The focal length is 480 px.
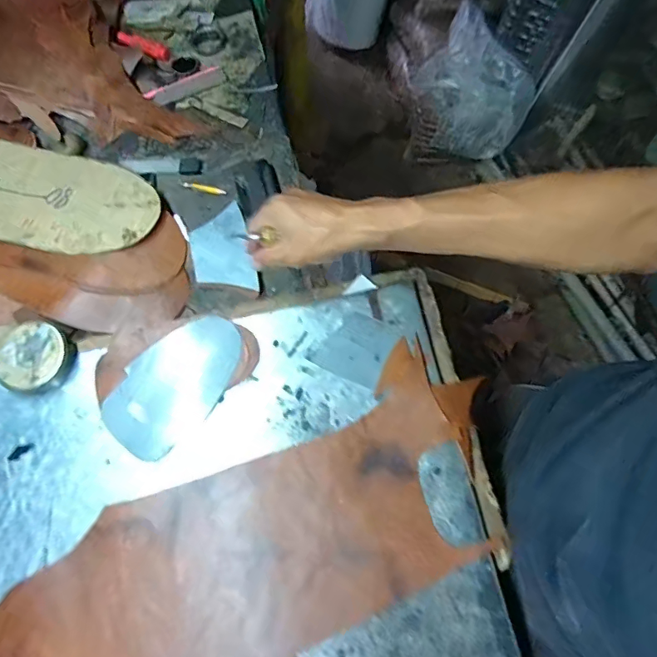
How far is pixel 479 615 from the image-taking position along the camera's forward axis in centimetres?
42.7

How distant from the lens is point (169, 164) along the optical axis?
26.09 inches

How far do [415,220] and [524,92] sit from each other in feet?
4.40

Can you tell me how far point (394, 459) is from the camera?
0.48 metres

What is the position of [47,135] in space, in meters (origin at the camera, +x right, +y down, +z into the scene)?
(-0.406, -0.280, 0.692)

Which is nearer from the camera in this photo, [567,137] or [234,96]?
[234,96]

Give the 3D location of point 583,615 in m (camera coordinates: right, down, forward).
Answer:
(0.174, 0.196, 0.327)

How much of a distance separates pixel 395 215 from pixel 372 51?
1.83 meters

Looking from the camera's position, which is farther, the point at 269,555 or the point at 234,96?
the point at 234,96

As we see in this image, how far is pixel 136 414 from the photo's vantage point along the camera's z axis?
503 mm

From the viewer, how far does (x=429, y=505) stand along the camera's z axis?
460mm

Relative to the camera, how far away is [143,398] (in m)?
0.51

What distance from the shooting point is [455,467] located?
46.8cm

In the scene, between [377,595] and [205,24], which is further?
[205,24]

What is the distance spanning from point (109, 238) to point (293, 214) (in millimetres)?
278

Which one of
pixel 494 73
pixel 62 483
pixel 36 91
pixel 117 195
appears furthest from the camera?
pixel 494 73

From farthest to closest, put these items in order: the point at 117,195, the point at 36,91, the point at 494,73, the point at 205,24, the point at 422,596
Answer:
the point at 494,73 → the point at 205,24 → the point at 36,91 → the point at 117,195 → the point at 422,596

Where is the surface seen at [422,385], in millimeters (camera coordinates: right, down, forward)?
(97, 59, 495)

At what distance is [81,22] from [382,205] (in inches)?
24.86

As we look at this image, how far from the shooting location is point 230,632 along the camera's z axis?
1.416 ft

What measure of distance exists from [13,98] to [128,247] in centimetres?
34.0

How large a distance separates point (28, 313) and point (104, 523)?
0.885 ft

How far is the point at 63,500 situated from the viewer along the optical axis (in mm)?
480
